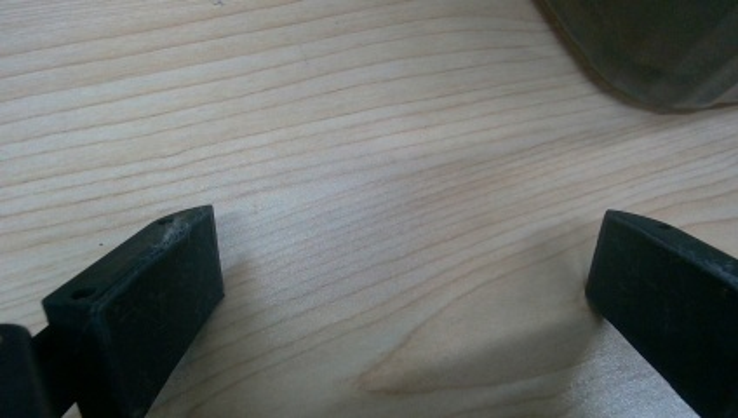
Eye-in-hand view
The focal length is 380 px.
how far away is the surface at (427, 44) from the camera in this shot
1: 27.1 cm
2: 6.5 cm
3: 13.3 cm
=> 3: 13.3 cm
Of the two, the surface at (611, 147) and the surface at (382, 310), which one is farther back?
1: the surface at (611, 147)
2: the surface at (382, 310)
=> 1: the surface at (611, 147)
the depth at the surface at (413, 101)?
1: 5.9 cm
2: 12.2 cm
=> 2: 12.2 cm
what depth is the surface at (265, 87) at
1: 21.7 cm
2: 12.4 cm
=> 2: 12.4 cm
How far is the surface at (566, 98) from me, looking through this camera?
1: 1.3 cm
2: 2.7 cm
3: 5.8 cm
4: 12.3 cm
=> 4: 12.3 cm
